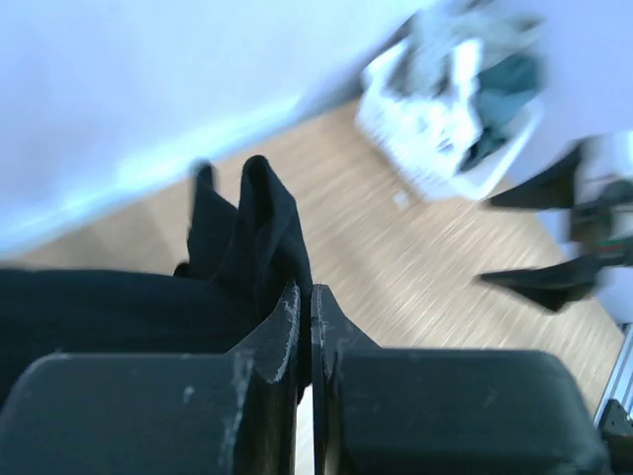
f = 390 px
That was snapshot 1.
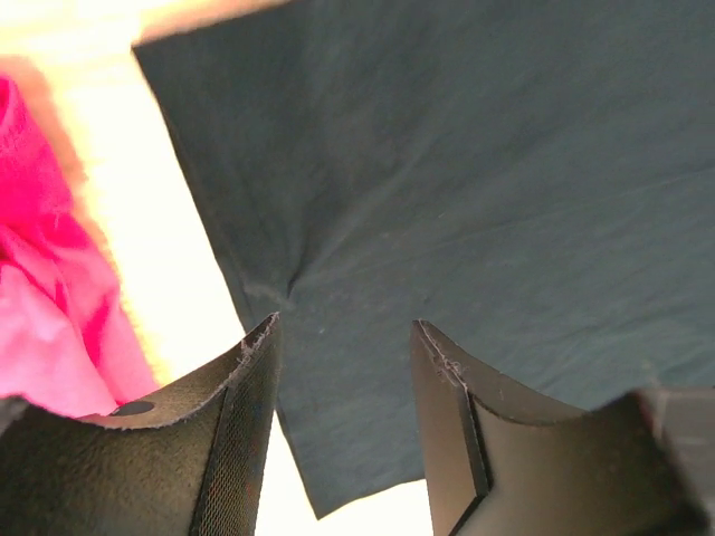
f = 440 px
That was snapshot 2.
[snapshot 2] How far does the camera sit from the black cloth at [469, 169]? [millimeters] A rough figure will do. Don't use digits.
Two hundred nineteen millimetres
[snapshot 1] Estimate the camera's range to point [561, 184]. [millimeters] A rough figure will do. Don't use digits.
Three hundred sixty-nine millimetres
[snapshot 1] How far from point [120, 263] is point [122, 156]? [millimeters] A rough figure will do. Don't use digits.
One hundred twenty-two millimetres
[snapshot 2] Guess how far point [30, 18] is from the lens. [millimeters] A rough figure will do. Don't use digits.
One hundred forty-eight millimetres
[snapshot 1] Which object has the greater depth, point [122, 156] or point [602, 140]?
Point [122, 156]
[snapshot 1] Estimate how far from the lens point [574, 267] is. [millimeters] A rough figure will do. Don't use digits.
Three hundred nine millimetres
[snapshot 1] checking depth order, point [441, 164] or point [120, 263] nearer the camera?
Point [120, 263]
